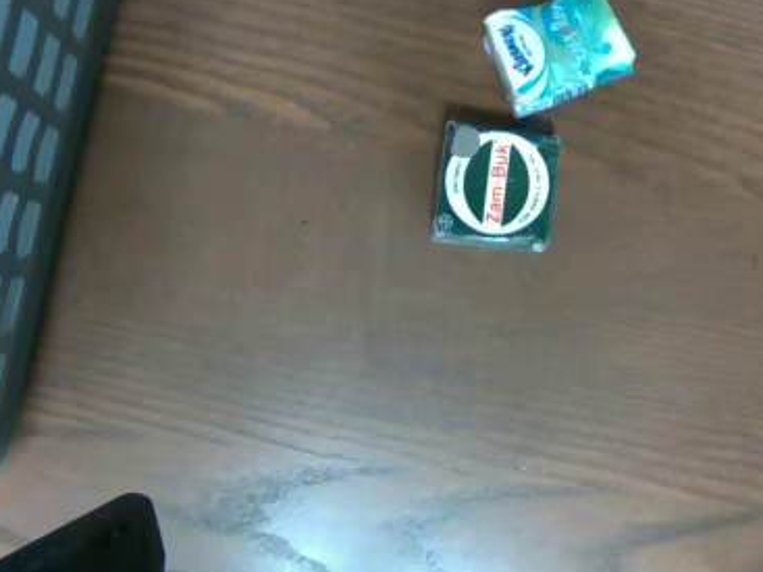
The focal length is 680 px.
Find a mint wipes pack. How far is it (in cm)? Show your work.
Position in the image: (556, 44)
Edges: (499, 70), (616, 21)
Apparent size = √((616 − 499)² + (70 − 21)²) = 127 px
Real size ≈ 6.9 cm
Distance = focal length × real size ÷ apparent size = 680 × 6.9 ÷ 127 = 36.9 cm
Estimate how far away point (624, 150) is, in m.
0.39
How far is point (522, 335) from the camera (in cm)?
38.1
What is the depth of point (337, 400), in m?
0.37
